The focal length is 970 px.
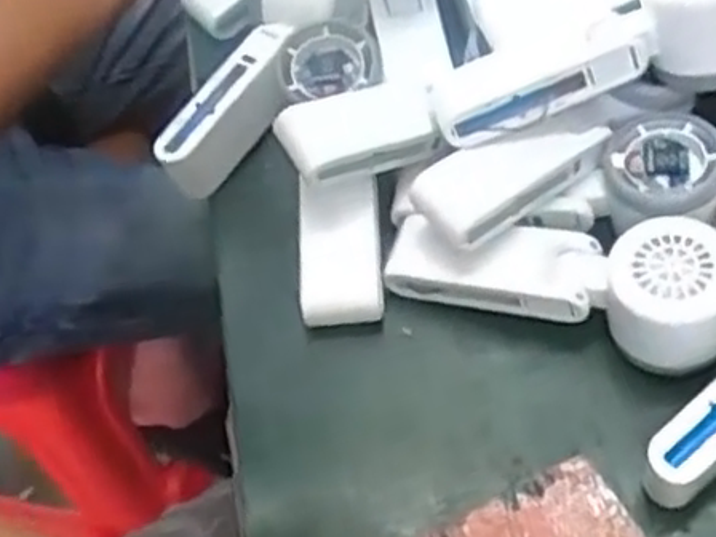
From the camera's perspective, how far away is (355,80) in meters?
0.517

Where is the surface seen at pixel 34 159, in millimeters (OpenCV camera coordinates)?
(-267, -91, 813)

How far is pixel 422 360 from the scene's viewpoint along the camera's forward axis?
47.8 cm

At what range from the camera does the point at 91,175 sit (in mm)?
780

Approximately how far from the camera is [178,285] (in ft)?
2.453

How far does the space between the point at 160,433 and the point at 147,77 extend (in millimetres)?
364

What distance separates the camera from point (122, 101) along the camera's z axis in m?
0.957

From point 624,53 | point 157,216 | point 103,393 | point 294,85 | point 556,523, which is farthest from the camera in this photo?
point 103,393

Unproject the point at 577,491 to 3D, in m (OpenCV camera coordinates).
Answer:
(0.089, 0.090, 0.389)

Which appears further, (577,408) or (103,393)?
(103,393)

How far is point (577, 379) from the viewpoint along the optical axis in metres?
0.455

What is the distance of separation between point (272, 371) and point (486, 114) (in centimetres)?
16.6

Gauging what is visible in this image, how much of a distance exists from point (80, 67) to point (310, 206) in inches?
17.76

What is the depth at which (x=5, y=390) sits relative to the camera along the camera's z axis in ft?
2.737

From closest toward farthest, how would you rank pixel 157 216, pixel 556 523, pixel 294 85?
pixel 556 523
pixel 294 85
pixel 157 216

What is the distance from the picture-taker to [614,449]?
1.442ft

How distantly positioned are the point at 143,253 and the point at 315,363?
303 mm

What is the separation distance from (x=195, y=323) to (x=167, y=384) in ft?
0.699

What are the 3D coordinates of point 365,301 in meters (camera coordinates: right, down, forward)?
(0.004, 0.016, 0.484)

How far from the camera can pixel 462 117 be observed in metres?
0.455

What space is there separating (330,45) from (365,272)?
13.3 cm

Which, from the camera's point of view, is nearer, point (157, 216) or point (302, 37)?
point (302, 37)
